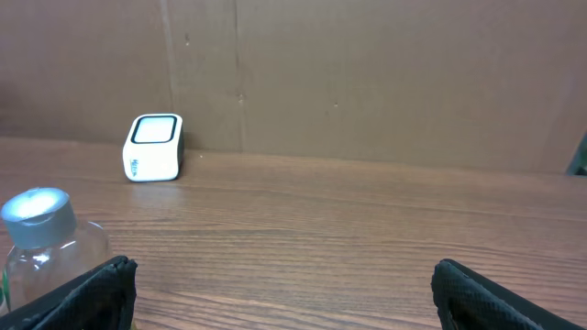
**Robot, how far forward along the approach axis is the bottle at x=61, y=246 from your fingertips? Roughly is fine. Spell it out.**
Sixty-nine millimetres

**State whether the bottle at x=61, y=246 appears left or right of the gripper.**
Left

